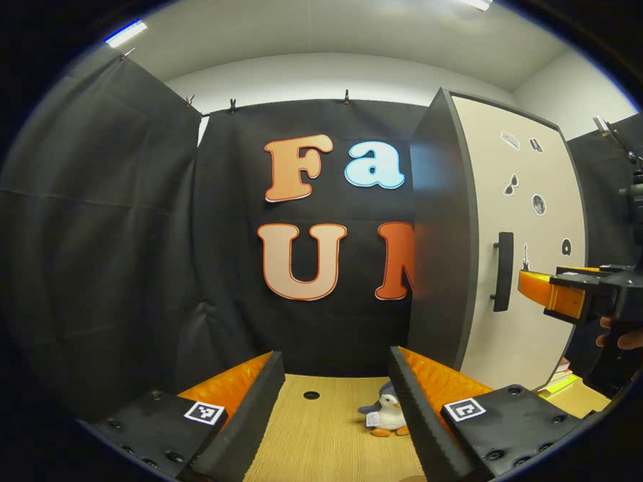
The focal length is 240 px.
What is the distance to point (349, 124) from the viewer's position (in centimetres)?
89.0

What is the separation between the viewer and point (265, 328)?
844 mm

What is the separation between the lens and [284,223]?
33.76 inches

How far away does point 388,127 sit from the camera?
0.874 metres

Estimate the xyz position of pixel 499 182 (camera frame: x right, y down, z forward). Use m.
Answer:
(0.316, -0.124, 0.312)

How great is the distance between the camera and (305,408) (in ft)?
1.813

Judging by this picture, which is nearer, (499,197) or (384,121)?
(499,197)

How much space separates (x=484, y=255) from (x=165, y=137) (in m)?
1.077

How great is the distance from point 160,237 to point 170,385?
59.6 centimetres

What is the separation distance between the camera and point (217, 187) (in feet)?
2.844

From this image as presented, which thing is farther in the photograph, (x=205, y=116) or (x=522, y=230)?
(x=205, y=116)

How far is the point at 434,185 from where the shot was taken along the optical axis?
19.02 inches

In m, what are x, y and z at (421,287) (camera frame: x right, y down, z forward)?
(0.272, 0.145, 0.579)

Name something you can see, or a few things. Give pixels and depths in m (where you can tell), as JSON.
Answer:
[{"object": "plush penguin", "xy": [387, 415], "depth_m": 0.403}, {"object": "wood-grain table", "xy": [320, 447]}]

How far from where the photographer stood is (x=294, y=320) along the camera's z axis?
0.824 m

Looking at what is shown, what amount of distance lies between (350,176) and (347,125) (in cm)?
29.4

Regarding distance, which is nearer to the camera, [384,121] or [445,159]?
[445,159]

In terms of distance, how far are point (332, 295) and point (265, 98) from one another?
3.623 ft
